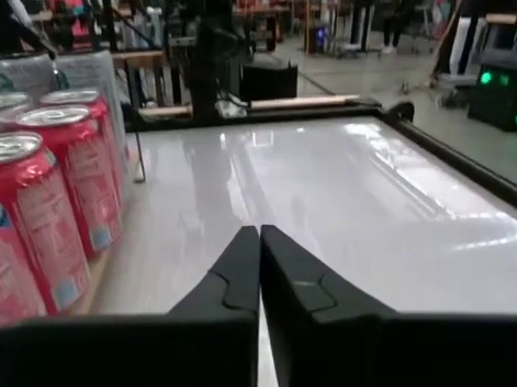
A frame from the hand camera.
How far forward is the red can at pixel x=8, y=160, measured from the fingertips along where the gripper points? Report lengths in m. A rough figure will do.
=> around 0.10 meters
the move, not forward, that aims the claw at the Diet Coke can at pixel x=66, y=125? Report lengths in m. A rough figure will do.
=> left by 0.12 meters, up by 0.01 meters
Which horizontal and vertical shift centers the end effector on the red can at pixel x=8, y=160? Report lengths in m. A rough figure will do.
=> left by 0.13 meters, up by 0.00 meters
